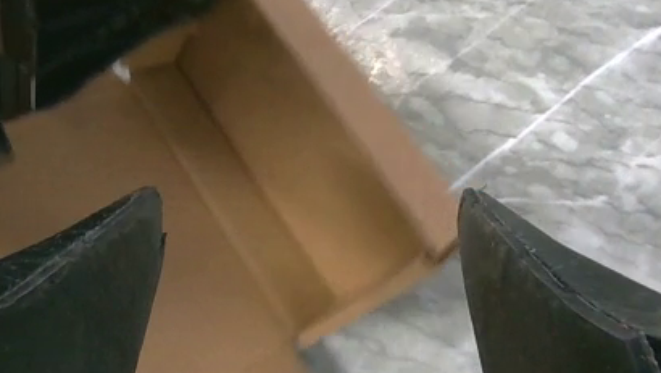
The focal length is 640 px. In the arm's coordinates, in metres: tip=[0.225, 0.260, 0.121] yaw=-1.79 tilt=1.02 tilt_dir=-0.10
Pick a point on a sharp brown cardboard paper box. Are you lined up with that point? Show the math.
Sharp brown cardboard paper box: pixel (307, 209)
Going straight down, the gripper lands at: (362, 206)
Error right in the picture ≈ -0.024 m
Error up in the picture ≈ -0.001 m
Picture right, in the arm's axes = (cos(yaw), sin(yaw)) = (cos(-1.79), sin(-1.79)) = (-0.217, -0.976)
Picture up, in the arm's axes = (-sin(yaw), cos(yaw)) = (0.976, -0.217)
Move = error right * picture right + error up * picture up = -0.024 * (-0.217, -0.976) + (-0.001) * (0.976, -0.217) = (0.004, 0.024) m
Goal = tip + move = (0.225, 0.260) + (0.004, 0.024) = (0.229, 0.284) m
Length of the move = sqrt(0.004^2 + 0.024^2) = 0.024 m
Lined up (within 0.02 m)? 0.024 >= 0.02, so no
